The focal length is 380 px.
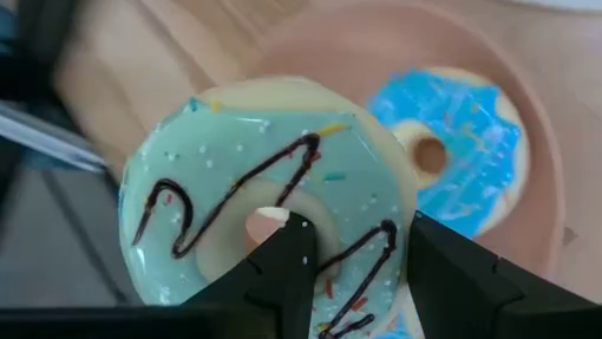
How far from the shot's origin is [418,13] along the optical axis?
0.189 metres

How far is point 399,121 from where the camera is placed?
0.174m

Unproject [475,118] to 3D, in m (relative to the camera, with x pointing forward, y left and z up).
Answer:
(0.157, -0.074, 0.021)

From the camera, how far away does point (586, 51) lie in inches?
6.29

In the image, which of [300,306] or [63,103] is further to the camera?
[63,103]

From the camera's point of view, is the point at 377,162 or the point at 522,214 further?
the point at 522,214

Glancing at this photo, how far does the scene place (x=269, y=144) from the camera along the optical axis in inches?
3.72

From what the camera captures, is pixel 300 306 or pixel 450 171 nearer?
pixel 300 306

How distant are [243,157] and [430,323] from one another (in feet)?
0.190

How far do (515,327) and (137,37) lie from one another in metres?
0.350

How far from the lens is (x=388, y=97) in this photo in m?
0.176

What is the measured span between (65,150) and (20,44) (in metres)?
0.120

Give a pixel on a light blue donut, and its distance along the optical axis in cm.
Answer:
(456, 163), 16.3 cm

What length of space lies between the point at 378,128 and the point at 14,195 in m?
0.533

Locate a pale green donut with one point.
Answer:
(268, 233)

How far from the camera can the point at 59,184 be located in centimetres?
41.2

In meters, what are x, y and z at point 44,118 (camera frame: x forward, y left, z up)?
(0.383, 0.250, 0.050)

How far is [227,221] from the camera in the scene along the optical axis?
0.329 feet

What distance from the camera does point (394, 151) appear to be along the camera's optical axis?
9.7cm
